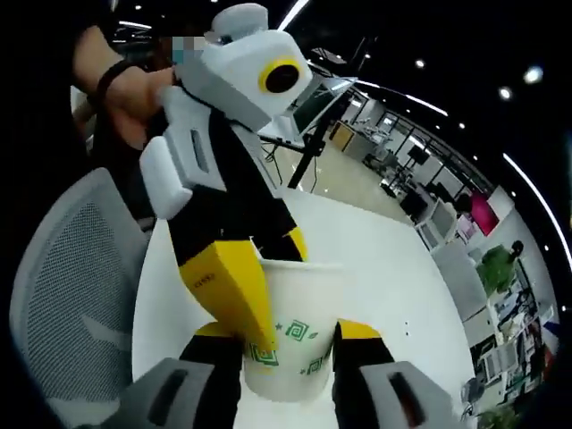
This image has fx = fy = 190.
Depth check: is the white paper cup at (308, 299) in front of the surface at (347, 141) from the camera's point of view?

Yes.

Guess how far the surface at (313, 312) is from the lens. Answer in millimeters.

~77 millimetres.

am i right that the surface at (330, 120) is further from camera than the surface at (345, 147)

No.

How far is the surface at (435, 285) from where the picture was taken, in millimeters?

~643 millimetres.

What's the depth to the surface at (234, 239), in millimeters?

~68 millimetres.

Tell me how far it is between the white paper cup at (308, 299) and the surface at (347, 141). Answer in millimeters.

~5048 millimetres.

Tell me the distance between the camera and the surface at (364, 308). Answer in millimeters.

~389 millimetres.

